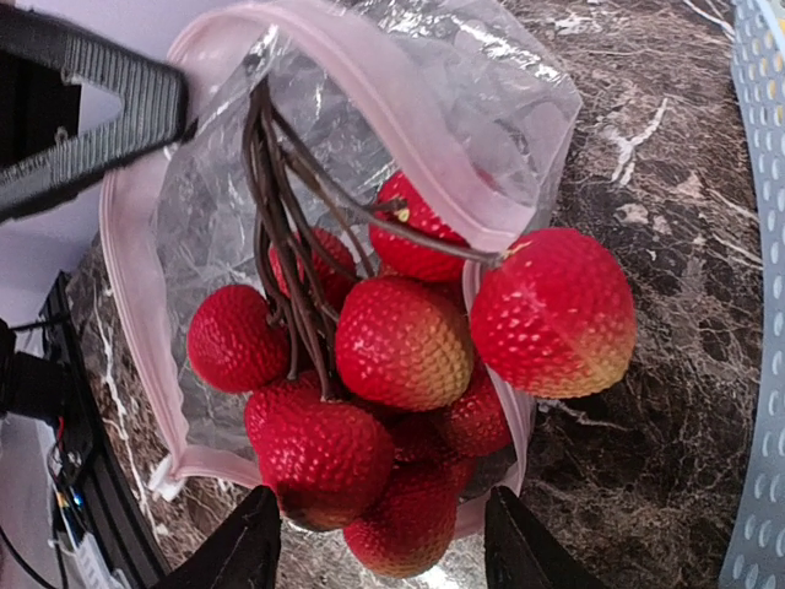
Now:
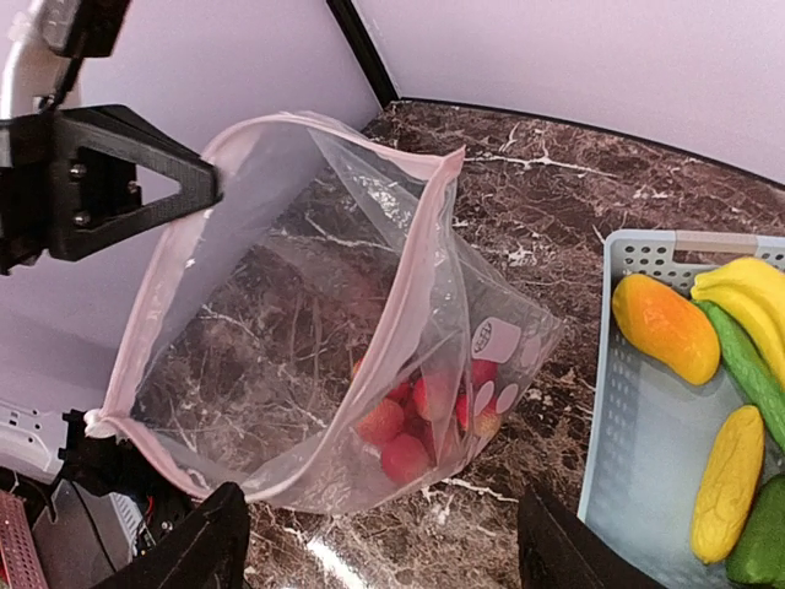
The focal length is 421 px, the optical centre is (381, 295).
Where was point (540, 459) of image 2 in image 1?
[659, 338]
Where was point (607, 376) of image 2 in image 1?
[757, 186]
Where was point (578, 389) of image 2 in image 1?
[711, 207]
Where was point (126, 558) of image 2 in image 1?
[49, 502]
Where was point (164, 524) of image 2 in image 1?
[72, 455]
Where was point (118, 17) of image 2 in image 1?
moved
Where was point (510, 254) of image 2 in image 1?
[558, 22]
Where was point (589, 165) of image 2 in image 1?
out of view
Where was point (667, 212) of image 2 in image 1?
out of view
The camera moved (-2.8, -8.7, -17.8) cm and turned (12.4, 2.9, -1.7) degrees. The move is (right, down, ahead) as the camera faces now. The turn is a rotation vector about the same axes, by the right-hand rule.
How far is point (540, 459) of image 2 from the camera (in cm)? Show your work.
Same point in image 1: (659, 338)
Lens distortion: too large to triangulate
Depth by eye ≈ 32.5 cm
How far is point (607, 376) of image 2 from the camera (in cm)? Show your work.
Same point in image 1: (757, 186)
Lens distortion: too large to triangulate
Depth by eye ≈ 33.5 cm
